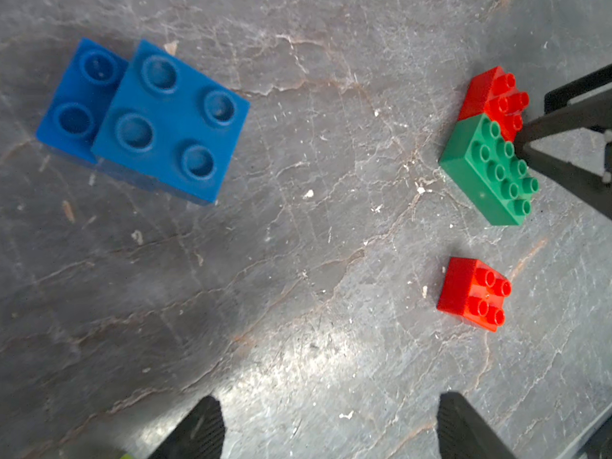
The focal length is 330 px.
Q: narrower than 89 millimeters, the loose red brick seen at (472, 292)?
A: Yes.
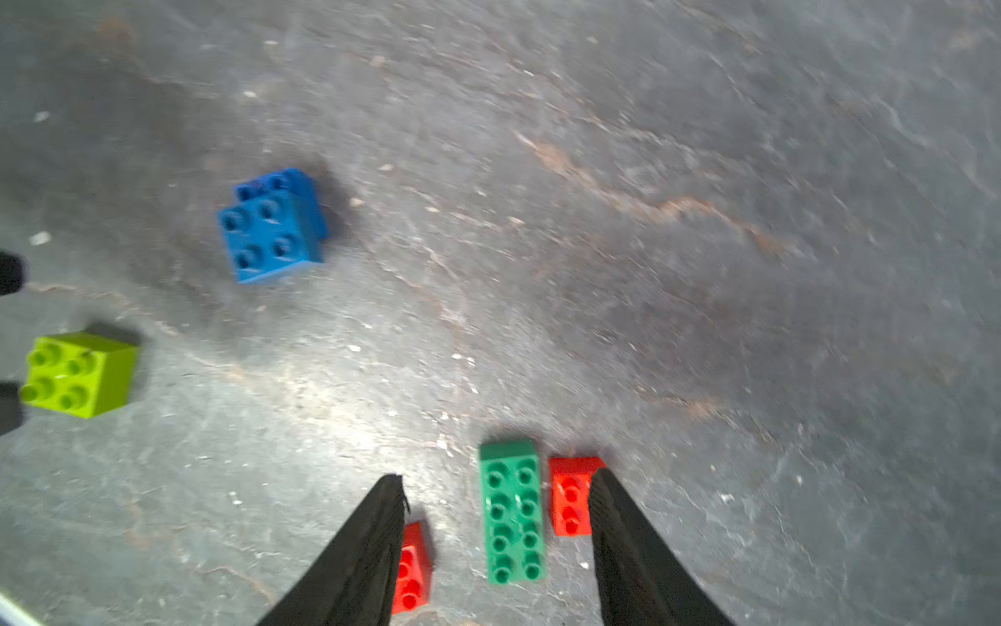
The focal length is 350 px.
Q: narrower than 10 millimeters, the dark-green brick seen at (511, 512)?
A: No.
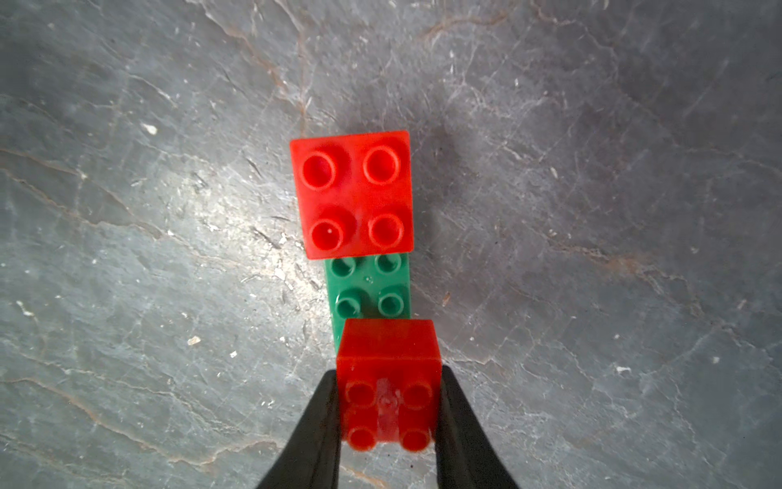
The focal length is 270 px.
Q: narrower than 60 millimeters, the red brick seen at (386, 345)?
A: Yes.
